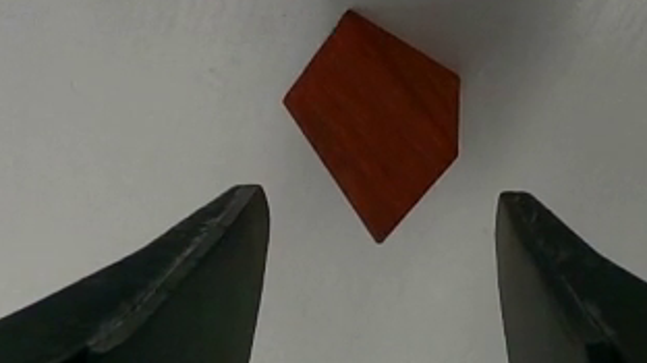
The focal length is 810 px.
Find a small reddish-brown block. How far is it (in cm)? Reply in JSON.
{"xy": [374, 119], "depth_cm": 15.9}
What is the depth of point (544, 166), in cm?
18.7
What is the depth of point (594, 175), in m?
0.188
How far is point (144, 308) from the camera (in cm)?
9.0
